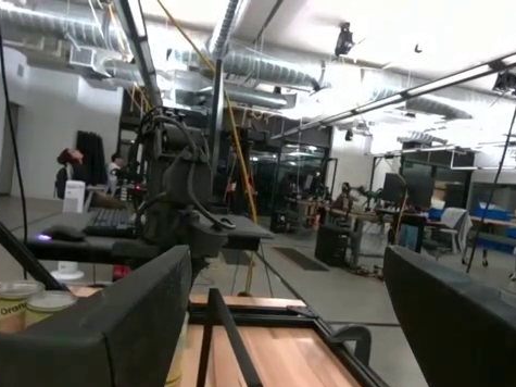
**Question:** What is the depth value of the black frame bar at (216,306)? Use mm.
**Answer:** 375

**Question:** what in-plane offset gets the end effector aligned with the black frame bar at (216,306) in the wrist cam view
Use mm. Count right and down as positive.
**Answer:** [-56, 184]

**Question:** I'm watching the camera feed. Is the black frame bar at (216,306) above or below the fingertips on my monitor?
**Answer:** below

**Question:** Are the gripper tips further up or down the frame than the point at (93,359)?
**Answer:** up

